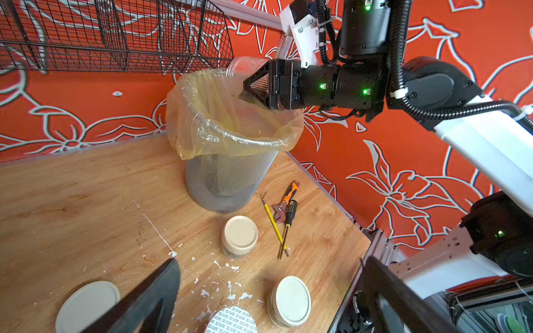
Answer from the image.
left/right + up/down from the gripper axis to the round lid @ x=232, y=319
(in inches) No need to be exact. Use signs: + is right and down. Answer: (-2, 10)
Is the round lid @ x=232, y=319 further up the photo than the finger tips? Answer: no
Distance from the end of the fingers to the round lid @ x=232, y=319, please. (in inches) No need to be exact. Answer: 11
